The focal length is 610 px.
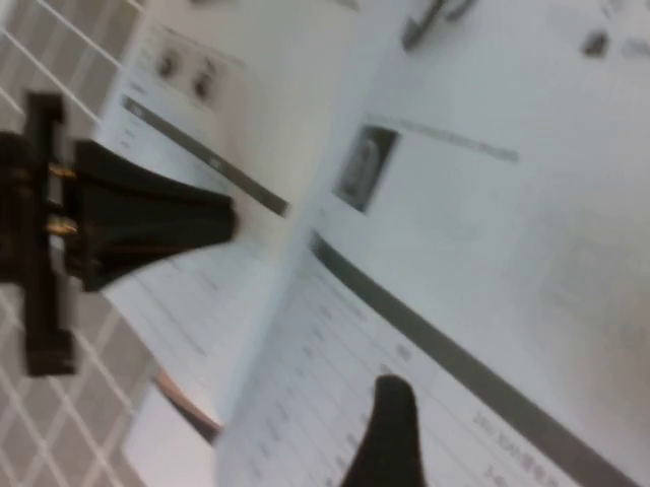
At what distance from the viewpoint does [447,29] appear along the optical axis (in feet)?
0.83

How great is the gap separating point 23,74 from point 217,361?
0.35m

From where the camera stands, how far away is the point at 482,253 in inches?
9.06

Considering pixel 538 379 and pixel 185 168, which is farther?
pixel 185 168

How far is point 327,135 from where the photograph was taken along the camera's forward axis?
0.934 ft

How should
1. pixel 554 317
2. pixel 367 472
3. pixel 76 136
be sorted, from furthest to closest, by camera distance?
pixel 76 136 → pixel 554 317 → pixel 367 472

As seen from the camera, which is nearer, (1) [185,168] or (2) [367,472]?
(2) [367,472]

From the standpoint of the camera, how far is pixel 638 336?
0.20 metres

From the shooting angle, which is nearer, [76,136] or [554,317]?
[554,317]

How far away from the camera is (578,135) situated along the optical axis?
0.715ft

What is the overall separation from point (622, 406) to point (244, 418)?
0.533ft

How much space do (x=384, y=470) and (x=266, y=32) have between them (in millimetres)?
267

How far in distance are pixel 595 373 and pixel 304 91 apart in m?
0.17

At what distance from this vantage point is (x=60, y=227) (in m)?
0.26

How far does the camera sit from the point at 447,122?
24.6 cm

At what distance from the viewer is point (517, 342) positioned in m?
0.22

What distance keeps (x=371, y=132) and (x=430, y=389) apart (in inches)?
4.41

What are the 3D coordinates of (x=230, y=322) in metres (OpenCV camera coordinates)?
(-0.046, 0.032, 0.304)

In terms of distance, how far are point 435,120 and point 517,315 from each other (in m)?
0.09

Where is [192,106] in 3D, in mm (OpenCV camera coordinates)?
(-74, -86, 353)

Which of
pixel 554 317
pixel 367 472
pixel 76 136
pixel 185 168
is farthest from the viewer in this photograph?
pixel 76 136

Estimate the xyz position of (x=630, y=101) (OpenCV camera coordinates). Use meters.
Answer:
(0.104, -0.053, 0.210)

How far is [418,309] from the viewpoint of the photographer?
241 millimetres
